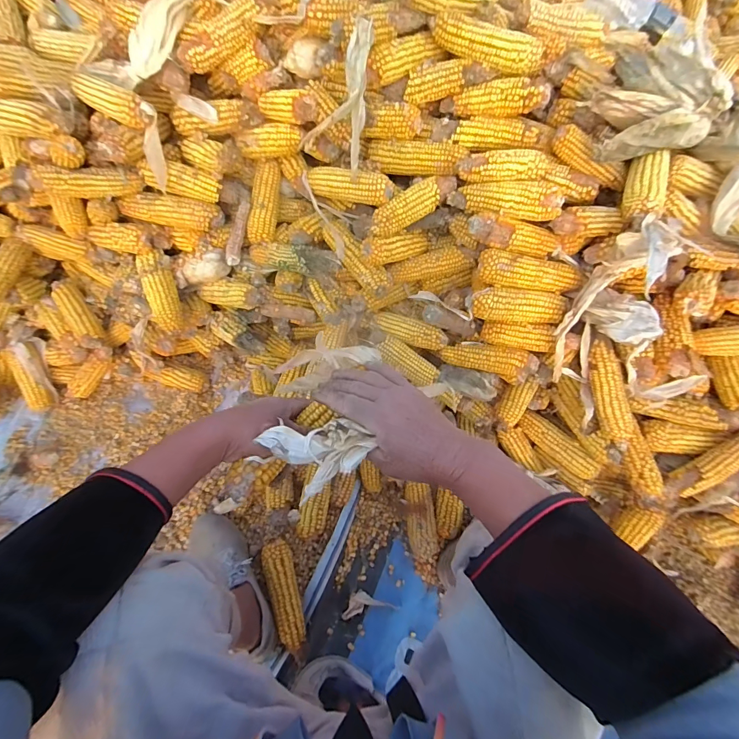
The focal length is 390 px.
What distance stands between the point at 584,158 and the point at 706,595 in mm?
821

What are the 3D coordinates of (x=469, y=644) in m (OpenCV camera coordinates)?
(0.089, 0.245, 0.351)

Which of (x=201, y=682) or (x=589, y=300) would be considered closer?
(x=201, y=682)

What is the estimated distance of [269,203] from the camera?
72.3 centimetres

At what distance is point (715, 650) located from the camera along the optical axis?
0.814 feet

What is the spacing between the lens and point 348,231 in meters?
0.717

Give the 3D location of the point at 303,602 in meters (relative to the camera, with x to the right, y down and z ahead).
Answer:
(-0.118, 0.415, 0.701)

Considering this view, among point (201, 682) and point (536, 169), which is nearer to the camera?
point (201, 682)

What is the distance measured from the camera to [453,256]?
704 millimetres

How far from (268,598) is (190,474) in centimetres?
45.5

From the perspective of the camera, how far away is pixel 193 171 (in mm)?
676

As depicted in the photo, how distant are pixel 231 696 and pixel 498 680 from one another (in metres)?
0.254

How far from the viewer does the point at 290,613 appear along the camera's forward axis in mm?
661

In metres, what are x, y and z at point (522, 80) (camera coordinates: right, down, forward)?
(0.235, -0.446, 0.600)

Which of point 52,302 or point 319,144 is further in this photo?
point 52,302

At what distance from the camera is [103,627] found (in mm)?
293

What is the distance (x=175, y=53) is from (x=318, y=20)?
0.769 feet

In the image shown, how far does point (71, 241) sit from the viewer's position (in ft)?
2.464

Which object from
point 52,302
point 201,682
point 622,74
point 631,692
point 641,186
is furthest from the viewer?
point 52,302

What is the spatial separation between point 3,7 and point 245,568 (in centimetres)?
115.6

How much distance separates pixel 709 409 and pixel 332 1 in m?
0.888

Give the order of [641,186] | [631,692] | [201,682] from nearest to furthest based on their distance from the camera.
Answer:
[631,692] < [201,682] < [641,186]

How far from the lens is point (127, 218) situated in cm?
75.4
